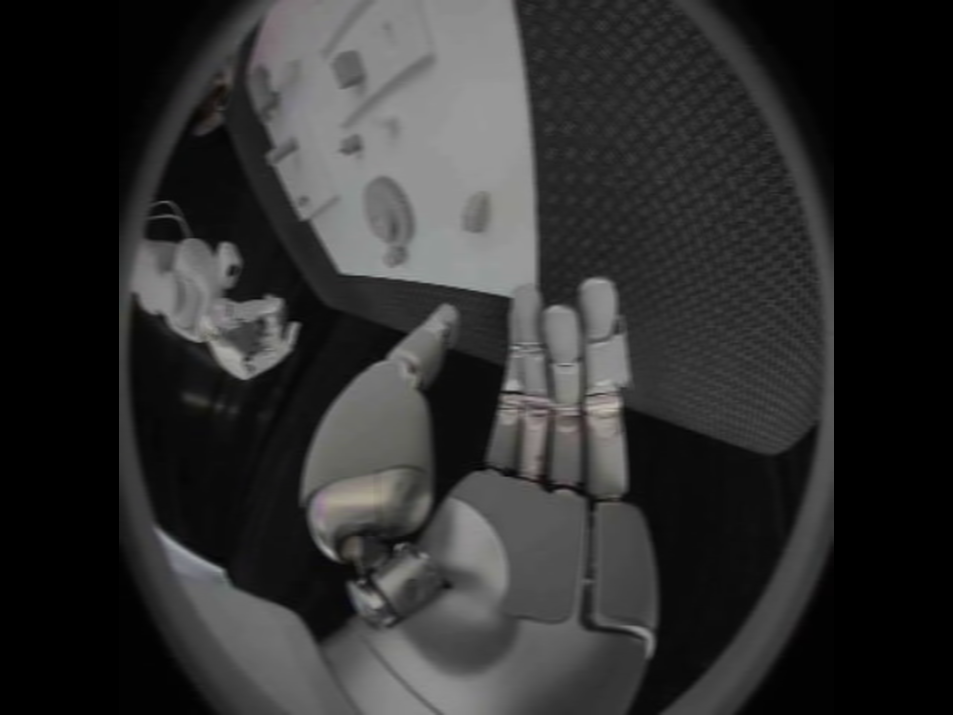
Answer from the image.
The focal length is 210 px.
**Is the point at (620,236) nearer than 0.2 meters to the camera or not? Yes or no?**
yes

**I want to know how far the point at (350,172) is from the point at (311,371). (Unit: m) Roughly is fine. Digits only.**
1.31

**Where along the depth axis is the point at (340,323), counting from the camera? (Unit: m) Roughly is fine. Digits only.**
1.20

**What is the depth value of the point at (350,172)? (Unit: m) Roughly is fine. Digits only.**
0.16

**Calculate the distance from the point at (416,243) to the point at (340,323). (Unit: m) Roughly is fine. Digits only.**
1.33

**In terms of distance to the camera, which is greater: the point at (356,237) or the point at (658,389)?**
point at (356,237)

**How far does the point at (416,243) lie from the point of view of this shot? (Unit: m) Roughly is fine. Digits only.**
0.21

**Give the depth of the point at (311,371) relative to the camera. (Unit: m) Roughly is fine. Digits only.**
1.05

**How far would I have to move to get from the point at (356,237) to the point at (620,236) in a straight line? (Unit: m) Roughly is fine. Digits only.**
0.31

